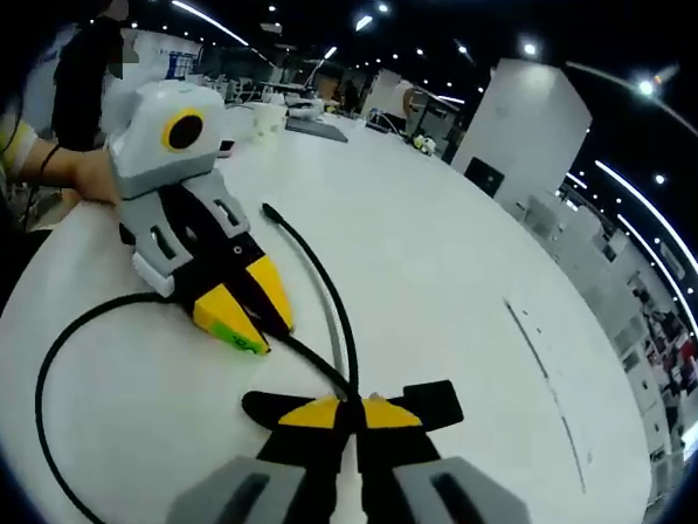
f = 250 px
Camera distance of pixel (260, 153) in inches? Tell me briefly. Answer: Pixel (260, 153) lies at roughly 15.8in from the camera.
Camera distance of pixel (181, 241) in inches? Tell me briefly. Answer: Pixel (181, 241) lies at roughly 5.0in from the camera.
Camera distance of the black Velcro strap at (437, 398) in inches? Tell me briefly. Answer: The black Velcro strap at (437, 398) lies at roughly 5.8in from the camera.
